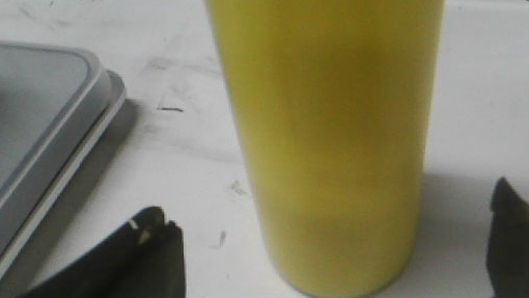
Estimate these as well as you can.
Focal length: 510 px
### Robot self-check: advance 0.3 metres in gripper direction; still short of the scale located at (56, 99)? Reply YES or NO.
NO.

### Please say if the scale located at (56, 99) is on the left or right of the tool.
Left.

